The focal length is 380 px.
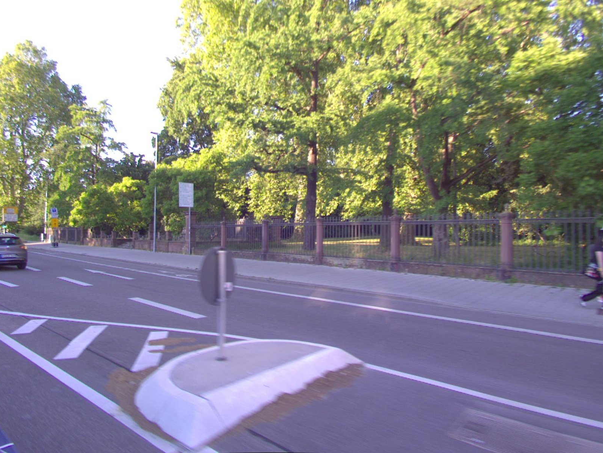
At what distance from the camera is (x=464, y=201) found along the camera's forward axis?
1632cm

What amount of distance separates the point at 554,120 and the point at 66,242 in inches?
1932

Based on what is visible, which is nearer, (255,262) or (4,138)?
(255,262)

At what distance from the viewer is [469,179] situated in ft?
55.8

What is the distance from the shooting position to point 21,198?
183 feet

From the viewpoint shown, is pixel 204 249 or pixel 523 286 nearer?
pixel 523 286

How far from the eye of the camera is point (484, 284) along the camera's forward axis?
36.8ft

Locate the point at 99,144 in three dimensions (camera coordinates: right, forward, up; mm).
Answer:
(-26000, 46602, 10223)

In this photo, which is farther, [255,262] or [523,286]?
[255,262]

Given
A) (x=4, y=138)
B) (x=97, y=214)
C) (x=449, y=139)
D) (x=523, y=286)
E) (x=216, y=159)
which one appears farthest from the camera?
(x=4, y=138)

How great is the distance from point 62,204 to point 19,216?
59.9 feet

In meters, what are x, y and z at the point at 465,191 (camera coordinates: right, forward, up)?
(6.91, 16.50, 1.46)

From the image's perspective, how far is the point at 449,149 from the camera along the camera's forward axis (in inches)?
567

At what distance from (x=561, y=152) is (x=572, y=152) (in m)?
0.27

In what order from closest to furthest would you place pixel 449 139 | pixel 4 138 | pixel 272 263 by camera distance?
pixel 449 139 < pixel 272 263 < pixel 4 138

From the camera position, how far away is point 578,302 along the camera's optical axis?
8537 mm

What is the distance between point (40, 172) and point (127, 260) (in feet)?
146

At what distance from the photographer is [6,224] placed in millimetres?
55543

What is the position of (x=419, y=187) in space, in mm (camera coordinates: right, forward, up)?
(9961, 32690, 3248)

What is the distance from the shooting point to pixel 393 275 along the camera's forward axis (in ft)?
43.7

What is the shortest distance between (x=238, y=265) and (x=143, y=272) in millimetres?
4223

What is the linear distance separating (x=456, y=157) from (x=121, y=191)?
3391 centimetres

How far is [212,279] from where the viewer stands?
534 inches
